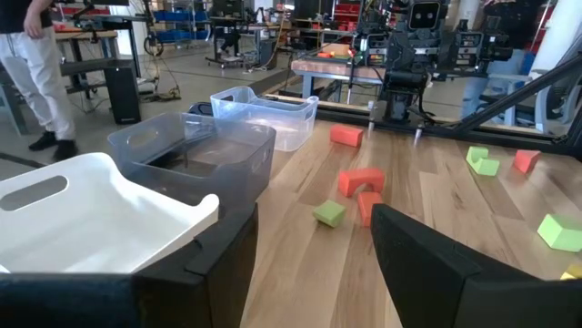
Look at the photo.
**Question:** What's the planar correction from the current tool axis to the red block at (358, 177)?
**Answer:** right by 0.084 m, down by 0.106 m

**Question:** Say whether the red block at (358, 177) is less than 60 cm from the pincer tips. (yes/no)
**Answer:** yes

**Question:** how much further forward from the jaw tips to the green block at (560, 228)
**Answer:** 0.203 m

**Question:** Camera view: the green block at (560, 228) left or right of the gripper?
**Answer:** right

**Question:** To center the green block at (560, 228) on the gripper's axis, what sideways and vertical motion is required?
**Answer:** right by 0.305 m, down by 0.130 m

